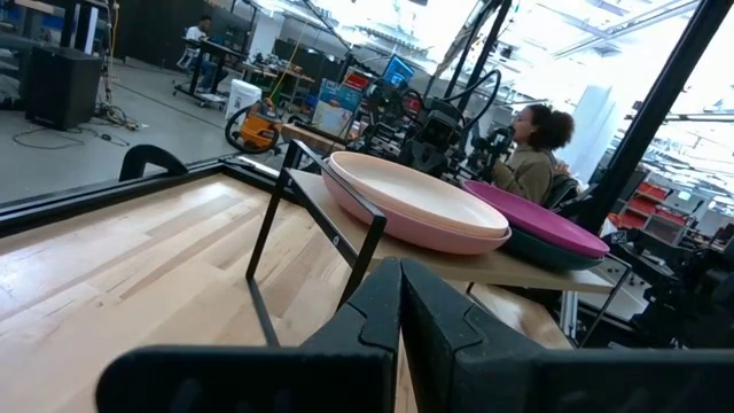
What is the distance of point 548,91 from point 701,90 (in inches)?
58.07

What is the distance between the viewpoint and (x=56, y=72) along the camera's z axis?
281.9 centimetres

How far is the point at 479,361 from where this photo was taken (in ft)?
0.174

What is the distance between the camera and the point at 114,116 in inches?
141.71

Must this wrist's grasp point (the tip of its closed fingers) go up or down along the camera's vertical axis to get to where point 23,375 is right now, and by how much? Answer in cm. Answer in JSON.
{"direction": "down", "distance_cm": 9.4}

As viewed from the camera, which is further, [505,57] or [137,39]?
[137,39]

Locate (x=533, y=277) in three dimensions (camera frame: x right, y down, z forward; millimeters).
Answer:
(174, 72, 392)

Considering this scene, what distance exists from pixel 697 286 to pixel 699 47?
1.442 feet

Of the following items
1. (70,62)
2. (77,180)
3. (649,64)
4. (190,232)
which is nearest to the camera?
(190,232)

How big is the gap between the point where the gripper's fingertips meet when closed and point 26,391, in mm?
289

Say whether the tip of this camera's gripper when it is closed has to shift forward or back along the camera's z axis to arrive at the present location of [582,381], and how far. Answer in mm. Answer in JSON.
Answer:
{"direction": "back", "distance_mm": 74}

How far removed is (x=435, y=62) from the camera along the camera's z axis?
475.5 centimetres

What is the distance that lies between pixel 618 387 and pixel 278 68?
5.575 metres

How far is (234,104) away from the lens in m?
5.130

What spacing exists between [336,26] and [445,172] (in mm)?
4899

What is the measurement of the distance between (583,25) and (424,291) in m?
5.344

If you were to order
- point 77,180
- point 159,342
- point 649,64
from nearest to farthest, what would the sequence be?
point 159,342, point 77,180, point 649,64

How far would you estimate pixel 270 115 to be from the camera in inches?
188.04

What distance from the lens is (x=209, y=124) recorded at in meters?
4.929

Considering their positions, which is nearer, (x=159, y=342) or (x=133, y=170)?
(x=159, y=342)

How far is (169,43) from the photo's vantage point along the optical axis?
18.096ft

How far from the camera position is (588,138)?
4483 millimetres

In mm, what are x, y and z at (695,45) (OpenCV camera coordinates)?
(569, -287, 642)

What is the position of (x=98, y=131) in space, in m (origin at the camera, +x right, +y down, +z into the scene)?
(-2.405, -0.692, 3.255)

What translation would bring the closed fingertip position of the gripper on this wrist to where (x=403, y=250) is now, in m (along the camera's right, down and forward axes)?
(0.017, 0.014, 0.192)

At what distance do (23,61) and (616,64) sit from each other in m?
5.785

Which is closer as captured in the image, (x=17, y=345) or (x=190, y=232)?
(x=17, y=345)
